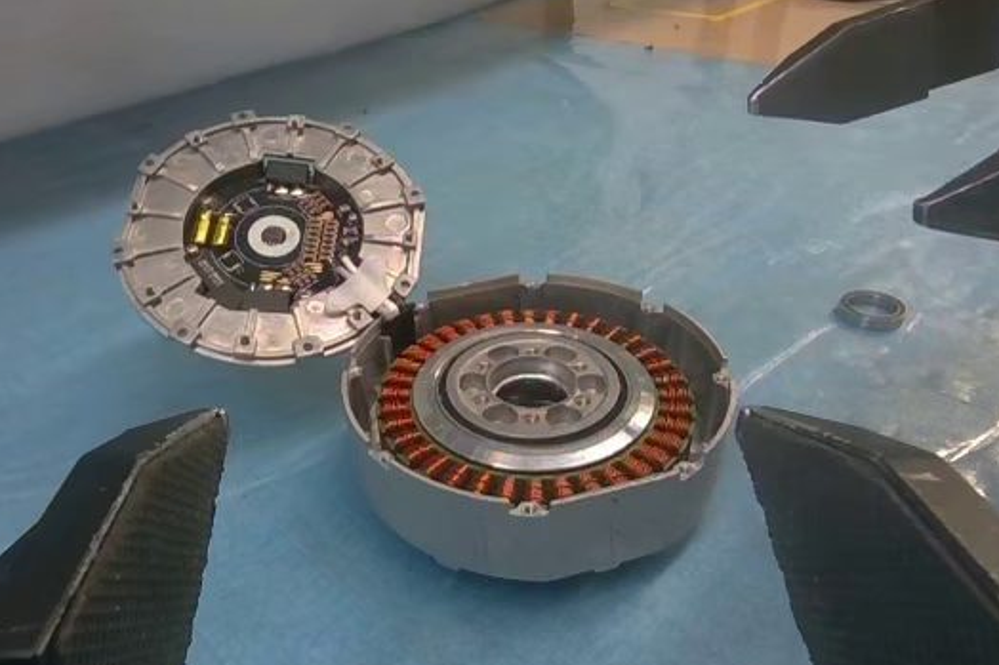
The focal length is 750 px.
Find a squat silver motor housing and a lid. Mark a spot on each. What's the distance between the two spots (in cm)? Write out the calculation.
Squat silver motor housing: pixel (593, 530), depth ≈ 15.8 cm
Lid: pixel (271, 239), depth ≈ 22.4 cm
Gap in the image plane ≈ 10.7 cm
Depth gap = 22.4 - 15.8 = 6.6 cm
Straight-line distance = sqrt(gap in the image plane^2 + depth gap^2) = sqrt(10.7^2 + 6.6^2) = 12.6 cm
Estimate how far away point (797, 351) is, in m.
0.241
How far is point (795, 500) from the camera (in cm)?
8.8
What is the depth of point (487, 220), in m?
0.341
